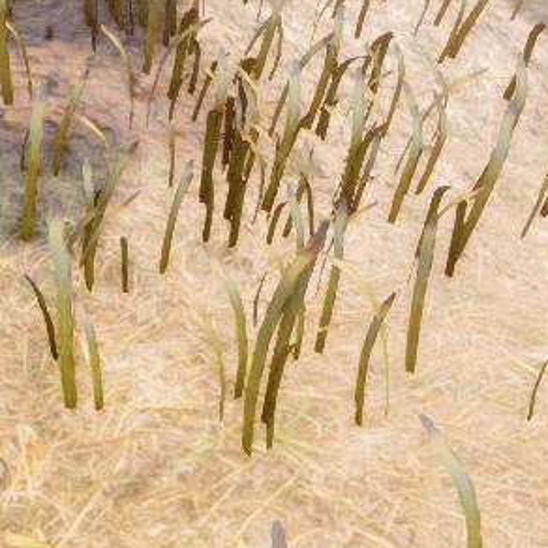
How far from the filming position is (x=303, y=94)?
5.76 metres

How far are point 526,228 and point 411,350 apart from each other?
207 cm

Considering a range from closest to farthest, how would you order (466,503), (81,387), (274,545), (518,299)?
1. (274,545)
2. (466,503)
3. (81,387)
4. (518,299)

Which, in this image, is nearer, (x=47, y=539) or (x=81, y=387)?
(x=47, y=539)

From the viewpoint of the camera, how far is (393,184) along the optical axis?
5246mm

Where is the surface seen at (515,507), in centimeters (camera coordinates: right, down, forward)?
(100, 98, 245)

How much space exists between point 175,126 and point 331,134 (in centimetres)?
138

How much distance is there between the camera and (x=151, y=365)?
3324mm

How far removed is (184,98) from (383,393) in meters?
3.26

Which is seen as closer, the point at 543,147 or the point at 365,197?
the point at 365,197

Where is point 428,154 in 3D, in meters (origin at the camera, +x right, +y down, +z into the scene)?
(1.35, -1.00, 5.58)

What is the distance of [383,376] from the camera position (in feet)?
11.1

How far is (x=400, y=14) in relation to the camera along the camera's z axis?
6.64 m

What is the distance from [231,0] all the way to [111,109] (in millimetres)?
2058

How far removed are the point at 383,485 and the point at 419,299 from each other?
1027 millimetres

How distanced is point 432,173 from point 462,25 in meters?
1.67

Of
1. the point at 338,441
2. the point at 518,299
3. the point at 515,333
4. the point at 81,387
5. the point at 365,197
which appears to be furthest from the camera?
the point at 365,197

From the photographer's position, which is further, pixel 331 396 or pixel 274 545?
pixel 331 396

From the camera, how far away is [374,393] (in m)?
3.26

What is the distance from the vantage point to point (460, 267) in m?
4.49

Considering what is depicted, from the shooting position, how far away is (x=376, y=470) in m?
2.70

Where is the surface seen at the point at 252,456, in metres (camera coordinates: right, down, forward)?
(-0.11, 0.89, 2.78)

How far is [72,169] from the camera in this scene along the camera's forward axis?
4418mm
